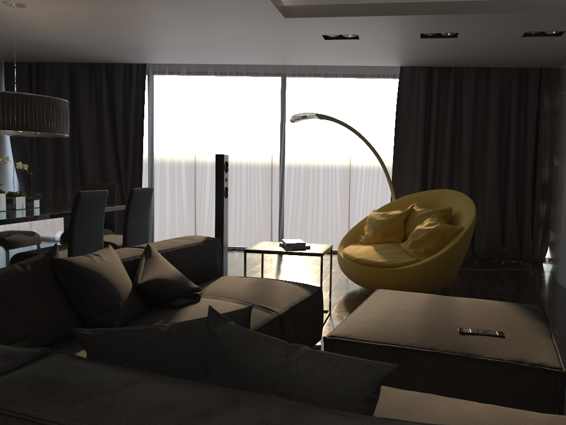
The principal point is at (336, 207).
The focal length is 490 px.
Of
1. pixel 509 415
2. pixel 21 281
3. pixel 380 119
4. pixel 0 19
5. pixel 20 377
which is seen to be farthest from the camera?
pixel 380 119

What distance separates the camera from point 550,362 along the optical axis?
6.65 feet

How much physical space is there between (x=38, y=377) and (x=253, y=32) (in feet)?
14.0

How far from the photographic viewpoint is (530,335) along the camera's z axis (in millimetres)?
2321

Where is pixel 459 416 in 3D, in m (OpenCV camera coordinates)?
(0.38, 0.64, 1.49)

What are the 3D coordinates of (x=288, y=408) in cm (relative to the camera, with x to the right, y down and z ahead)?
(-10, 40, 97)

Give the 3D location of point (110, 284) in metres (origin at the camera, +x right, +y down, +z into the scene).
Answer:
(-1.03, 0.35, 2.22)

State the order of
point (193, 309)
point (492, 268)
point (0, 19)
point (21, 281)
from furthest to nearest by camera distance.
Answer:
point (492, 268)
point (0, 19)
point (193, 309)
point (21, 281)

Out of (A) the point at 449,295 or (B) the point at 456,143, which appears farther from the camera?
(B) the point at 456,143

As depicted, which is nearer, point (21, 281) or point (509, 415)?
point (509, 415)

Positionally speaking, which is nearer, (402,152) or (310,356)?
(310,356)

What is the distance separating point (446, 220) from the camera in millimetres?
4711

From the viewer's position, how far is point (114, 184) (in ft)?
17.5

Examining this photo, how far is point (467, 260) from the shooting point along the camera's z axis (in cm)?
656

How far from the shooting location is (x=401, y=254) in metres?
4.43

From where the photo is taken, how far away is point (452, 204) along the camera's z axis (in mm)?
4818

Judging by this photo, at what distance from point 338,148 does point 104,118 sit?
324cm

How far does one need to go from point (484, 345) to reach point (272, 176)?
5.02 m

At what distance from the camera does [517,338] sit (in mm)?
2244

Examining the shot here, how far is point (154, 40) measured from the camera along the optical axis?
5197 millimetres

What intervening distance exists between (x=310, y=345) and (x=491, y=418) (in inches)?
66.2

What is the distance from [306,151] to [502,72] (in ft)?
9.07

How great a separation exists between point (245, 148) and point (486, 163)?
10.8 ft
